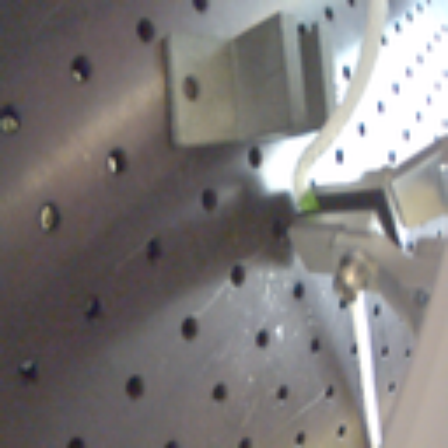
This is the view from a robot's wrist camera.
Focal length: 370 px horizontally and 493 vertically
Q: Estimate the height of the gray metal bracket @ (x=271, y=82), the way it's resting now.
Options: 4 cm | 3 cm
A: 3 cm
